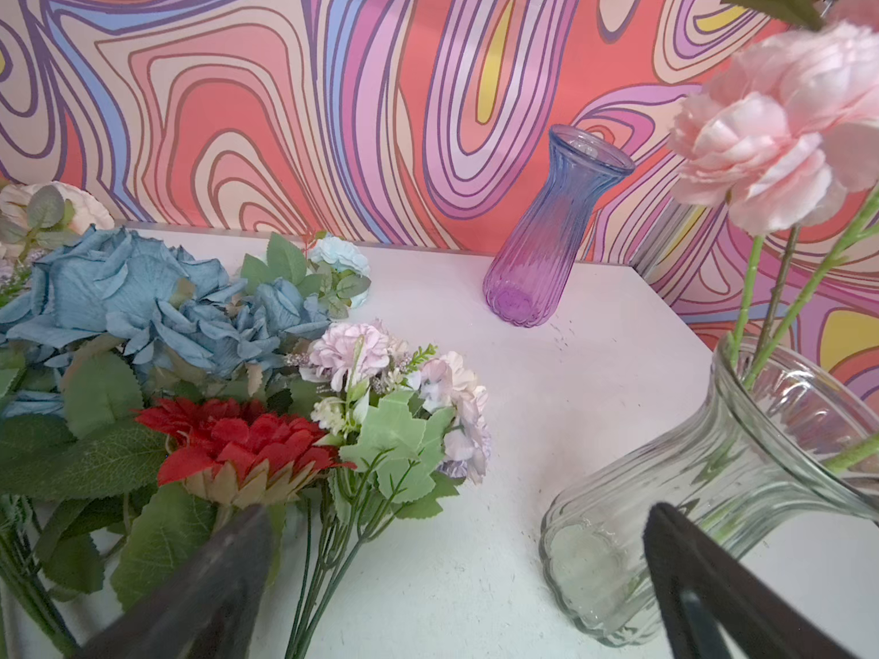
* **lateral correction for the green stem seen at [858, 454]:** right
* **the red gerbera seen at [245, 456]/the vase seen at [735, 466] closer to jaws:** the red gerbera
* **the green stem seen at [858, 454] approach-axis distance ahead of gripper:** 0.07 meters
